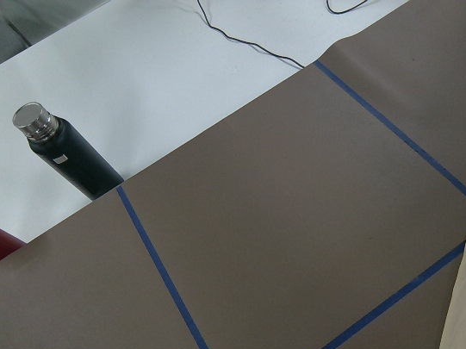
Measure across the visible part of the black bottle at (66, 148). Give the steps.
Physical size ~ 6.6 cm
Edges: (52, 166), (79, 134)
Apparent size = sqrt((79 - 52)**2 + (166 - 134)**2) = 42 px
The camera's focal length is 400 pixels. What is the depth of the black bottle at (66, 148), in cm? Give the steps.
Distance = focal length * physical size / apparent size = 400 * 6.6 / 42 = 62.9 cm
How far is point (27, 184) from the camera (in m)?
0.83
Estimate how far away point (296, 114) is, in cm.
65.7
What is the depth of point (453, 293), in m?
0.48
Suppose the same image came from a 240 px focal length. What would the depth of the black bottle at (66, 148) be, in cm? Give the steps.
Distance = focal length * physical size / apparent size = 240 * 6.6 / 42 = 37.7 cm
